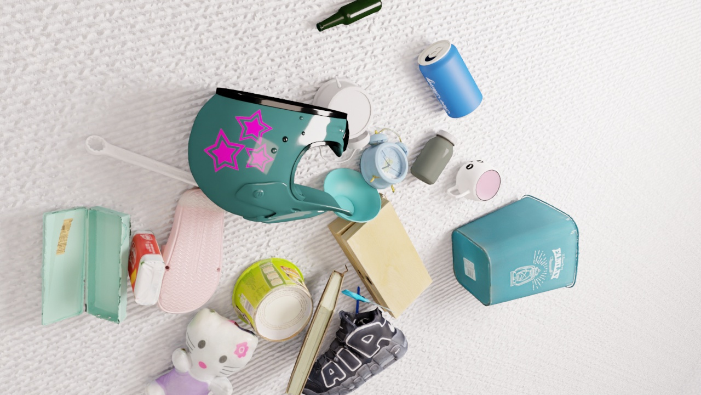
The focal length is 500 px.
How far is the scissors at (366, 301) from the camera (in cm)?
104.3
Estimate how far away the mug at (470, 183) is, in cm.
110.3
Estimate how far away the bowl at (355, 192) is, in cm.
96.8
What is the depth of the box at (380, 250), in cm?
104.9
